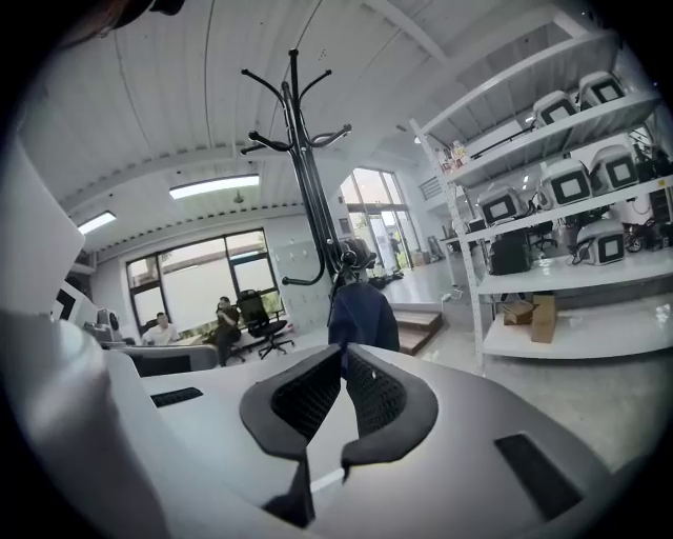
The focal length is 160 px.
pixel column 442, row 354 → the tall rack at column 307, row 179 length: 1.76 metres
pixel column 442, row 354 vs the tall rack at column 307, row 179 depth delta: 0.95 metres
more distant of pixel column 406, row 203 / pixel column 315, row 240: pixel column 406, row 203
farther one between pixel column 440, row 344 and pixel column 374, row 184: pixel column 374, row 184
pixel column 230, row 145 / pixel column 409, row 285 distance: 3.93 metres
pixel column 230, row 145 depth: 1.45 metres
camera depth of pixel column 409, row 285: 3.32 metres
